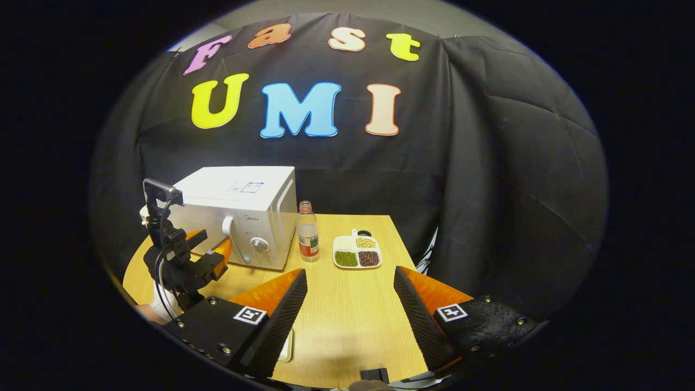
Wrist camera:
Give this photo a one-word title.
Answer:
Robotics
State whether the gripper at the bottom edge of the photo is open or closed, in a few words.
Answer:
It is open.
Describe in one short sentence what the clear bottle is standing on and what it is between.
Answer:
The bottle is on the wooden table, between the white microwave and the divided white tray.
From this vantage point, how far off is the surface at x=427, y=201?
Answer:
The picture puts the surface at x=427, y=201 at a depth of 923 mm.
